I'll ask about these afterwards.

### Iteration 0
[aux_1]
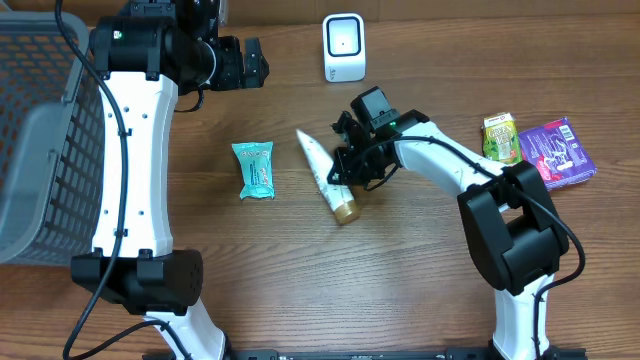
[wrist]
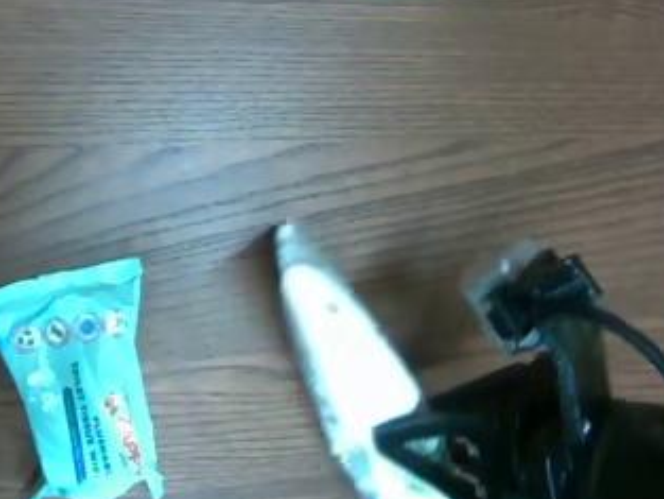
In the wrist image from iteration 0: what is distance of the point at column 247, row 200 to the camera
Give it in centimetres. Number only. 39.0
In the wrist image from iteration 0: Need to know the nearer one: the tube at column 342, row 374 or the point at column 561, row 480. point at column 561, row 480

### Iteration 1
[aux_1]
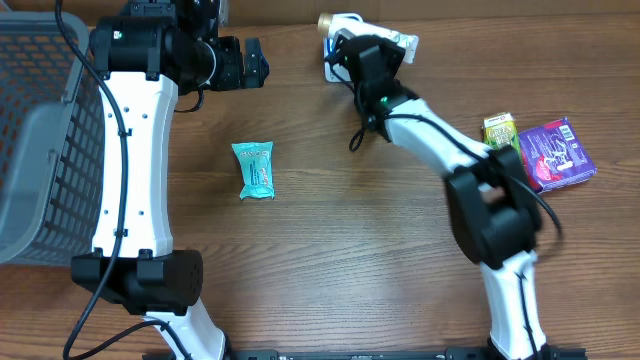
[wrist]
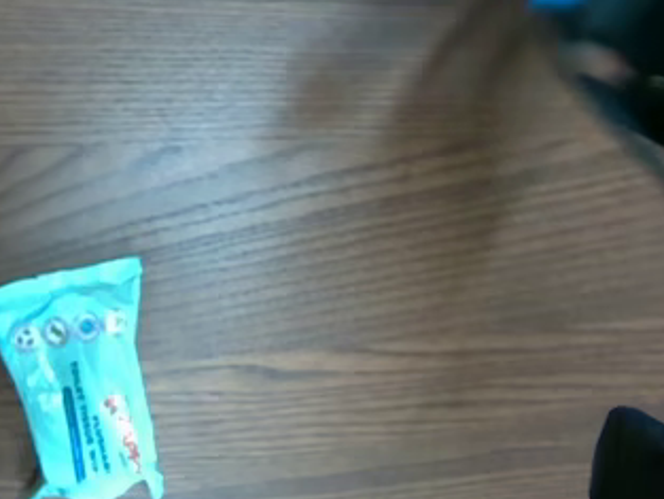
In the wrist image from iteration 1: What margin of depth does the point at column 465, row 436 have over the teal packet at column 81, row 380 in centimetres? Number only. 11.0
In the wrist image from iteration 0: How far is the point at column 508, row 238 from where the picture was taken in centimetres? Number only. 45.2
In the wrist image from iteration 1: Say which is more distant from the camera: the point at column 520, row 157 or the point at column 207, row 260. point at column 520, row 157
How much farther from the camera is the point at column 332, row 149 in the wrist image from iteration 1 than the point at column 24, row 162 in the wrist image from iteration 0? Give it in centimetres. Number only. 6.3
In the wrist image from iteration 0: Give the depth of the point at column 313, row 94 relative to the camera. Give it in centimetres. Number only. 40.3
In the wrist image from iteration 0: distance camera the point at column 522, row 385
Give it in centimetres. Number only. 32.6
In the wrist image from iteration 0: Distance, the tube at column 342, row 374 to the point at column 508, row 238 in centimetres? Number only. 14.7
